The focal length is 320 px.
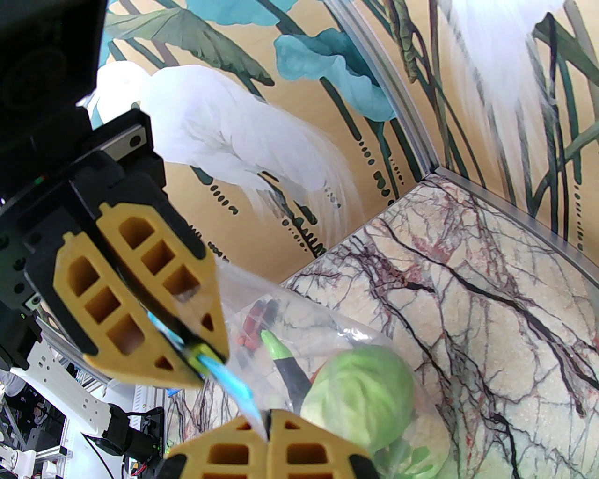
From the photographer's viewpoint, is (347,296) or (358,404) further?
(347,296)

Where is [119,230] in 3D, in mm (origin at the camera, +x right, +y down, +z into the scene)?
(-50, -4, 95)

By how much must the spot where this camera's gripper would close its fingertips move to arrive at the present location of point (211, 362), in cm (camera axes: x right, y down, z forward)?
(-2.0, -1.2, 0.1)

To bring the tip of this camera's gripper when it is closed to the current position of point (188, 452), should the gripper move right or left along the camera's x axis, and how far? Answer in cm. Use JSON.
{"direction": "left", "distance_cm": 2.1}

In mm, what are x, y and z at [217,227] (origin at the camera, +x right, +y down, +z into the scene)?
(-104, -29, 617)

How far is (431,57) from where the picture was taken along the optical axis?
35.9 cm

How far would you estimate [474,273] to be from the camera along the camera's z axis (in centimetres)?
35.9

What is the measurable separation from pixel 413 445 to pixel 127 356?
9.06 inches

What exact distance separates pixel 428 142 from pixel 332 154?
0.212 meters

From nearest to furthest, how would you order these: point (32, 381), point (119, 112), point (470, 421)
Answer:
point (470, 421)
point (32, 381)
point (119, 112)

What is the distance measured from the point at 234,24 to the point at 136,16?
0.180m

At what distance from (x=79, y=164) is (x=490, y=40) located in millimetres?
397

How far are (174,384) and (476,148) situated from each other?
528mm

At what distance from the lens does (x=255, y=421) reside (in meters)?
0.074

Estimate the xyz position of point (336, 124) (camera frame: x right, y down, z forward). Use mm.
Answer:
(126, -223, 557)

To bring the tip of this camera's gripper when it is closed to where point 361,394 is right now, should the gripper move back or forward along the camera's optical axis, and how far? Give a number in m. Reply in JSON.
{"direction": "forward", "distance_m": 0.105}

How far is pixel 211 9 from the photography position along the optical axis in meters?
0.421

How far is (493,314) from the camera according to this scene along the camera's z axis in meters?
0.301

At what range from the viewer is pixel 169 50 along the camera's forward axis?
0.446 metres

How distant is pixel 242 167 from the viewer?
57.0 centimetres

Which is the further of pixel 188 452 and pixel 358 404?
pixel 358 404

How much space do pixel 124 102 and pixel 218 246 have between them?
0.341 meters

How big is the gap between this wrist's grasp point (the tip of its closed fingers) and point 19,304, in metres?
0.116

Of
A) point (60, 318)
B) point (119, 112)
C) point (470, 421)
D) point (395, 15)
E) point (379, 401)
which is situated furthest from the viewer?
point (119, 112)

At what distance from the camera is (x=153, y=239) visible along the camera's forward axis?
0.326 feet

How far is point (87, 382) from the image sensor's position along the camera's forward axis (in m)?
0.832

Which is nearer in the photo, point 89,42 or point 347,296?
point 89,42
